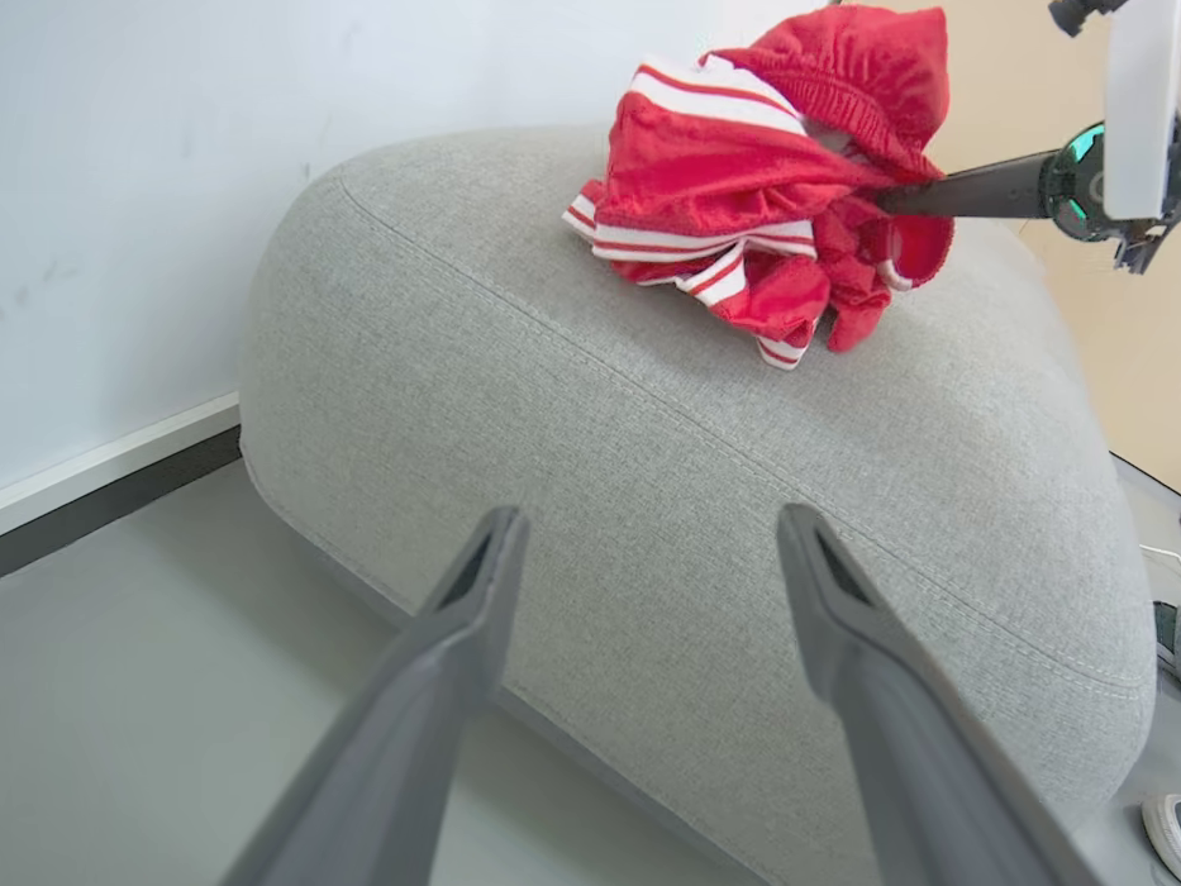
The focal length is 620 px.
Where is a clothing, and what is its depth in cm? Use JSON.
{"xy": [768, 181], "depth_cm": 26.3}
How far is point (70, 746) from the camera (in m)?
0.369
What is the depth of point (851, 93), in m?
0.265
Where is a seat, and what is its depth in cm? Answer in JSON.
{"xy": [634, 410], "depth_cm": 29.5}
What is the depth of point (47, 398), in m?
0.392
